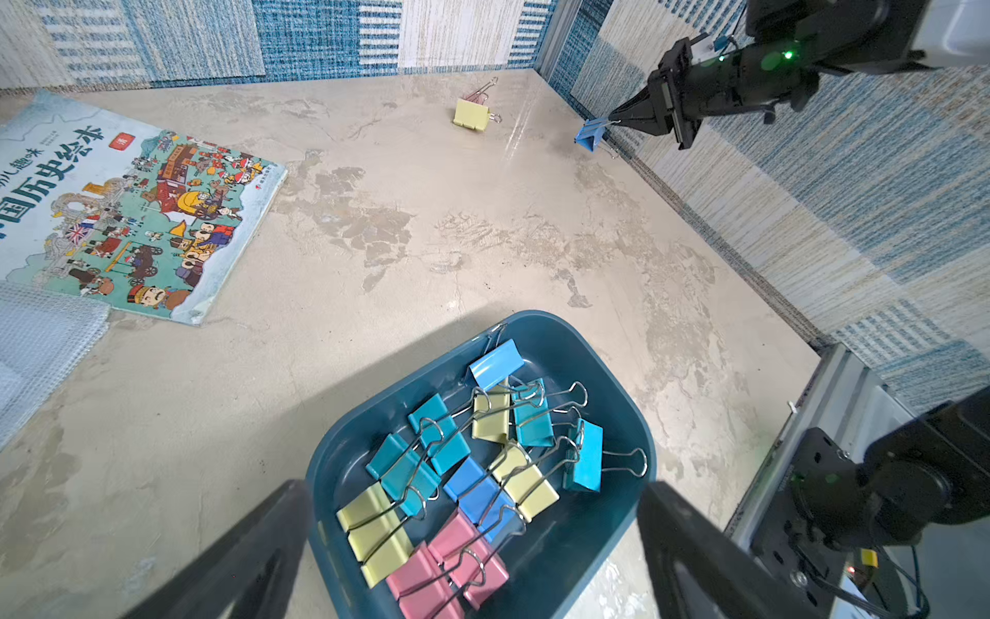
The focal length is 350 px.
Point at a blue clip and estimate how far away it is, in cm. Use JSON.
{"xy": [493, 368], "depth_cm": 30.3}
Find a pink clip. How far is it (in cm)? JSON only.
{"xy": [459, 532], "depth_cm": 24.2}
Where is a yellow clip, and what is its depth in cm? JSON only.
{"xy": [469, 114], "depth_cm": 52.3}
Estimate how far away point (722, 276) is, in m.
0.543
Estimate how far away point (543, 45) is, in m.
0.726
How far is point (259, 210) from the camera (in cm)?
34.6
